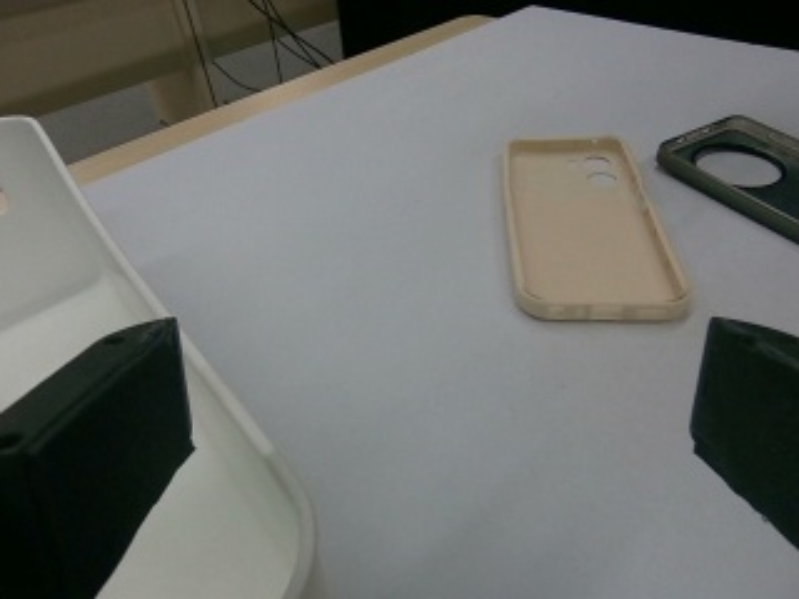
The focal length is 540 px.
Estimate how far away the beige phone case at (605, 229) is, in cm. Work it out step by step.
Actual size ≈ 8.6 cm
Edge pixels: (508, 229), (662, 229)
Size in the image = 662 − 508 = 154 px
Distance = focal length × actual size ÷ size in the image = 540 × 8.6 ÷ 154 = 30.2 cm
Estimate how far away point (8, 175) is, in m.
0.248
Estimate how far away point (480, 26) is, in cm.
59.7
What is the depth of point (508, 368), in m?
0.245
